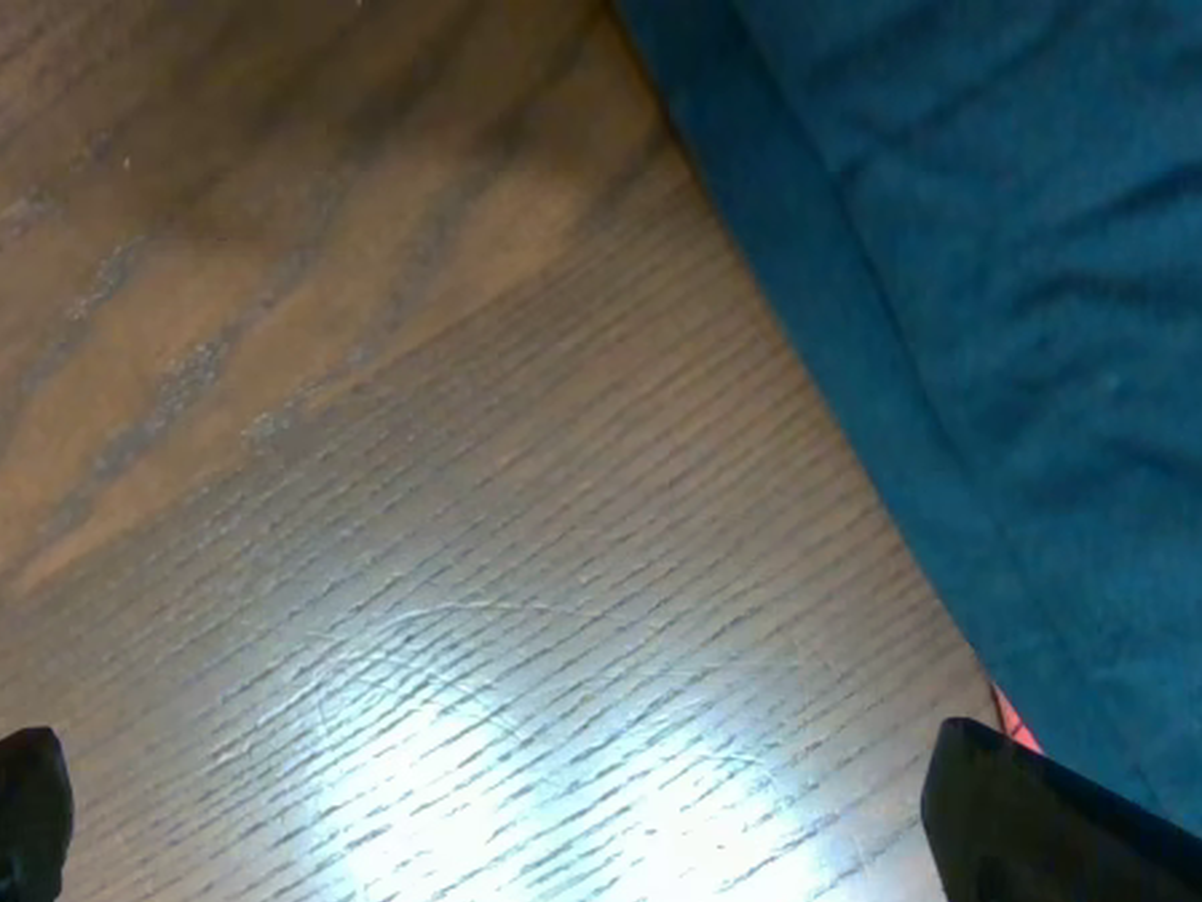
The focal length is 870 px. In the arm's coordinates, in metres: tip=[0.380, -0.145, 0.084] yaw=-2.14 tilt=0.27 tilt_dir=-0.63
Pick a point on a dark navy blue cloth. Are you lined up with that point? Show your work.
Dark navy blue cloth: pixel (1029, 186)
Where the gripper would land: (485, 569)
Gap right in the picture ~ 0.101 m
Gap up in the picture ~ 0.078 m
Picture right, in the arm's axes = (cos(yaw), sin(yaw)) = (cos(-2.14), sin(-2.14)) = (-0.539, -0.842)
Picture up, in the arm's axes = (-sin(yaw), cos(yaw)) = (0.842, -0.539)
Move = gap right * picture right + gap up * picture up = 0.101 * (-0.539, -0.842) + 0.078 * (0.842, -0.539) = (0.011, -0.127) m
Goal = tip + move = (0.380, -0.145) + (0.011, -0.127) = (0.391, -0.272) m
Distance to move = sqrt(0.011**2 + (-0.127)**2) = 0.127 m
Lined up (within 0.02 m)? 0.127 >= 0.02, so no
